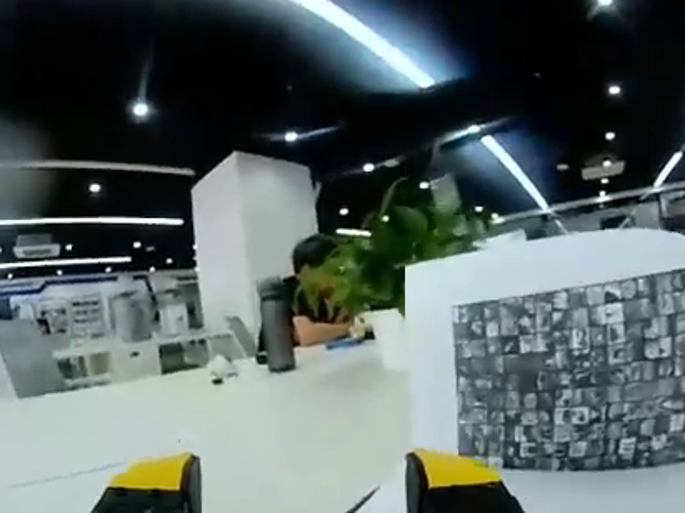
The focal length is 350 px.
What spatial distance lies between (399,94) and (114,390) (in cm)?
384.2

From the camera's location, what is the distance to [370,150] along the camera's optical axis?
445.9 centimetres

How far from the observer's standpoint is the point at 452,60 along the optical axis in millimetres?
2954

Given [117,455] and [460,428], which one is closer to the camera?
[460,428]

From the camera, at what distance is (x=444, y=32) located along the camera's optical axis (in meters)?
2.566

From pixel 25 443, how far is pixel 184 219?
5346mm

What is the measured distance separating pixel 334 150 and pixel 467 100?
181.5 cm

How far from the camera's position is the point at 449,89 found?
11.202 feet

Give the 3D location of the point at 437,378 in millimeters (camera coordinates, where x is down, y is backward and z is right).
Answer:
(91, -253, 75)

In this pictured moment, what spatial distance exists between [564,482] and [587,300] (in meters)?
0.128

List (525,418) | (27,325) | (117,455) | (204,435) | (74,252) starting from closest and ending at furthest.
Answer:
(525,418) → (117,455) → (204,435) → (27,325) → (74,252)

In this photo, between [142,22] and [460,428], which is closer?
[460,428]

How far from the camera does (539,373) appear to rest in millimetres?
207

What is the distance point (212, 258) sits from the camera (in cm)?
373.6

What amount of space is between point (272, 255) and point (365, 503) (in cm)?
341.9

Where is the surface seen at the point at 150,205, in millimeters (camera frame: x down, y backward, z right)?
(-832, -4752, -2855)

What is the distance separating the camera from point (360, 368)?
29.86 inches

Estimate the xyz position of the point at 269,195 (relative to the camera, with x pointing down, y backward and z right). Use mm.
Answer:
(-659, -3694, -770)

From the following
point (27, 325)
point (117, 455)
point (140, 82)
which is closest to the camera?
point (117, 455)

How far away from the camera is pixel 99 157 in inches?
125.33

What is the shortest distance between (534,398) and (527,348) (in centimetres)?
3.7

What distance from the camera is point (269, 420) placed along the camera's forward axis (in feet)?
1.474
